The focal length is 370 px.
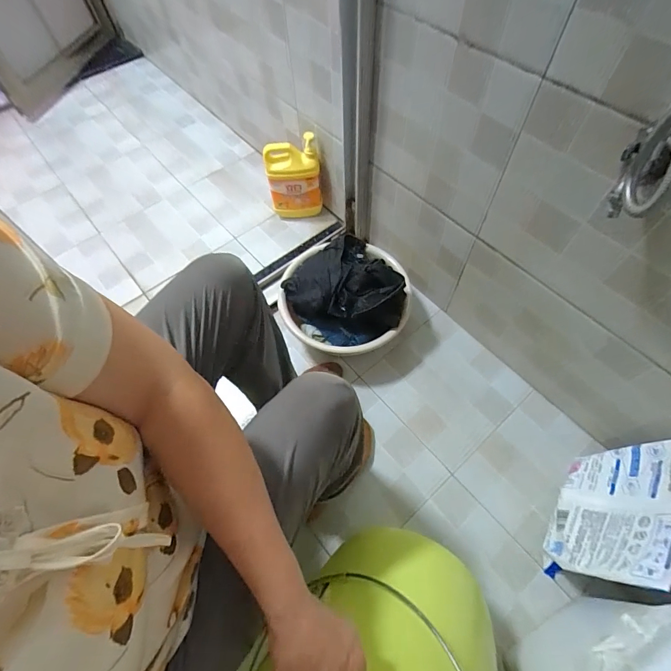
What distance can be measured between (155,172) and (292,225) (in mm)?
575

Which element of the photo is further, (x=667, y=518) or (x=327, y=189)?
(x=327, y=189)

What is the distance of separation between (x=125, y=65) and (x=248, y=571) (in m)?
2.25

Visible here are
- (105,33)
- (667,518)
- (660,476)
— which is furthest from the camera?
(105,33)

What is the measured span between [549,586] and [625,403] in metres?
0.37

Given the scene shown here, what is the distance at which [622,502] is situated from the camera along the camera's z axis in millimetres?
654

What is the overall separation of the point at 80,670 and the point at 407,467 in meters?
0.70

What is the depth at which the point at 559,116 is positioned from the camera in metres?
0.51

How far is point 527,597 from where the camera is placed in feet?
2.27

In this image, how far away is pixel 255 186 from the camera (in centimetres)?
121.3

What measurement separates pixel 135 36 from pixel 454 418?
213.7cm

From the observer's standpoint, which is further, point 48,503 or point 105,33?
point 105,33

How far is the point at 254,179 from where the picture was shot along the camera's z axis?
49.92 inches

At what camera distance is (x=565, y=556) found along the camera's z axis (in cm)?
66.5

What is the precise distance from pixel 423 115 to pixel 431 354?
1.707 feet

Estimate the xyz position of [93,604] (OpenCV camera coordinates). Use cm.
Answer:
(-13.9, 15.4, 21.8)

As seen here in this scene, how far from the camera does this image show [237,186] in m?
1.22

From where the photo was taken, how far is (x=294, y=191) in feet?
3.44

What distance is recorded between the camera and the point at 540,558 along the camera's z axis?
2.387ft

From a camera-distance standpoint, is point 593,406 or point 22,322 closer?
point 22,322

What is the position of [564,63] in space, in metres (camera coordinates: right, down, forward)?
(0.288, -0.341, 0.462)

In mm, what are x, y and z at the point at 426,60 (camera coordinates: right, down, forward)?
(140, -420, 566)

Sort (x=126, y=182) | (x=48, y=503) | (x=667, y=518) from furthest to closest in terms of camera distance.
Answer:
(x=126, y=182), (x=667, y=518), (x=48, y=503)
